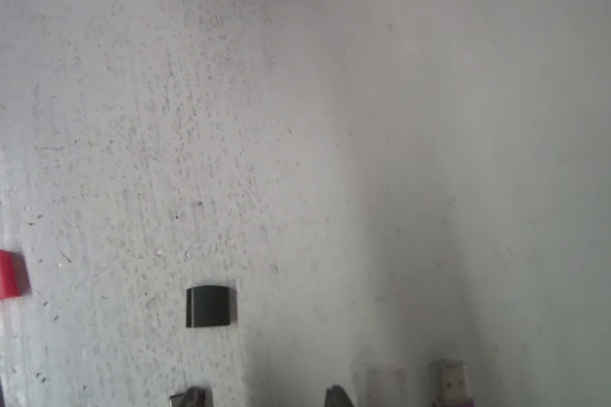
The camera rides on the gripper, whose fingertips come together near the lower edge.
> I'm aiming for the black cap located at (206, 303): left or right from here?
left
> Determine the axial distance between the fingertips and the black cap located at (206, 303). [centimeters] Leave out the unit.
3.8
